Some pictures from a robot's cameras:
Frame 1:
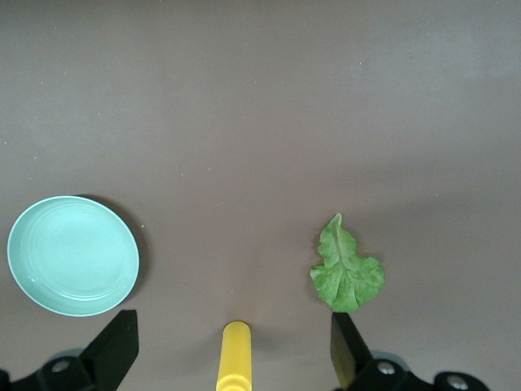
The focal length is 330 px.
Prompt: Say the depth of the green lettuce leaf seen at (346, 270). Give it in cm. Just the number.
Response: 54.5

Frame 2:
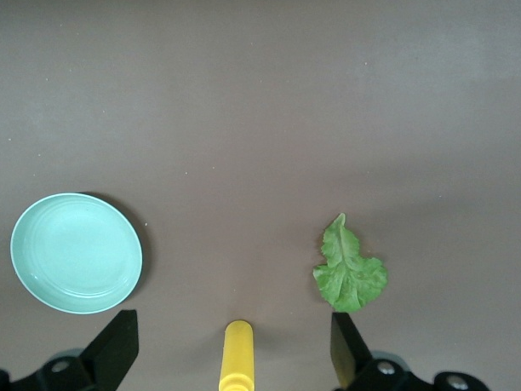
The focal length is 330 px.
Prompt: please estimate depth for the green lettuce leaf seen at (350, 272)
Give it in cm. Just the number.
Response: 54.5

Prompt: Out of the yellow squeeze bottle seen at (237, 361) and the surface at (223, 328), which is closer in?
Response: yellow squeeze bottle seen at (237, 361)

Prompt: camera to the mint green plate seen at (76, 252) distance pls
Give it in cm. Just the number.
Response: 52.4

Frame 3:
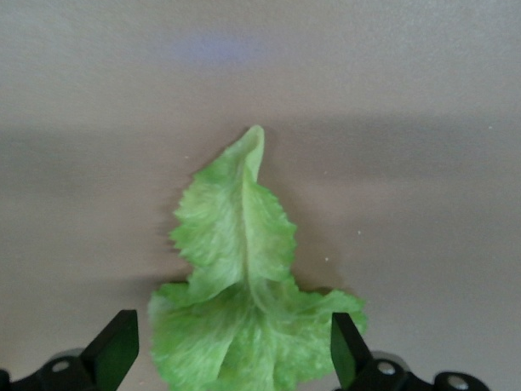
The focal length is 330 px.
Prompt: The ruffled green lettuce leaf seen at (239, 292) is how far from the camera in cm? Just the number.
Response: 17.8

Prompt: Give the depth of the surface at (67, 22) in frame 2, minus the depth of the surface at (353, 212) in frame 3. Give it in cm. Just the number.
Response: 28.6

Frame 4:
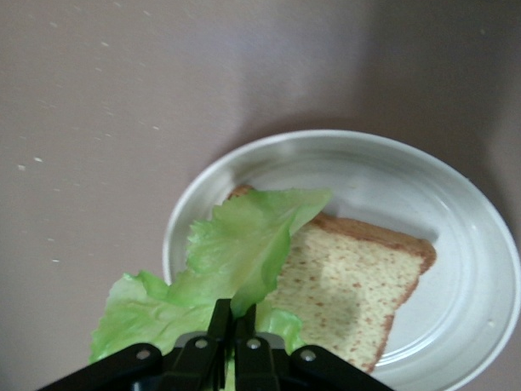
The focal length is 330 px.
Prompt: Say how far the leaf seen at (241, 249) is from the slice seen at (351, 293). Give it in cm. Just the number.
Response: 7.6

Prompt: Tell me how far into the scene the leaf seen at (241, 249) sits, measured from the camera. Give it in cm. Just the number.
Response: 15.8

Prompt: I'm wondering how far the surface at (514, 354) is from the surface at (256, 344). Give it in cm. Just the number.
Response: 19.4

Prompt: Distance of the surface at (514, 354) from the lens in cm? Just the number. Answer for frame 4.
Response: 20.8

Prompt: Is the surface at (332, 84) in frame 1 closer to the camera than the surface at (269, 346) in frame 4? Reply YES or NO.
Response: NO

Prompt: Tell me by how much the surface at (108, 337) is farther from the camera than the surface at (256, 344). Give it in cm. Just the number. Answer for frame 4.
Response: 4.7

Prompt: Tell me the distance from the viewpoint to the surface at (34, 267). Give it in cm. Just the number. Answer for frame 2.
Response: 51.9

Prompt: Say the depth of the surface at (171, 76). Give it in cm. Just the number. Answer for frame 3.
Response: 14.6

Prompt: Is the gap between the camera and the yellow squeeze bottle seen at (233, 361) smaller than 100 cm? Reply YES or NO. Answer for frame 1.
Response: YES

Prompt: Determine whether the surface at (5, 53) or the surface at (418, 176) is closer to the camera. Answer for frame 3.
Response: surface at (5, 53)

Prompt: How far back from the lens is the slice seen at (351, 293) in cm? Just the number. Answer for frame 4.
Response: 18.9

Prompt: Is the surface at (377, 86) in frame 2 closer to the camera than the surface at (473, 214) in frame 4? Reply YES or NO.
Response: NO

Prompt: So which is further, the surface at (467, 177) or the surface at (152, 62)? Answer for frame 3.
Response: surface at (467, 177)

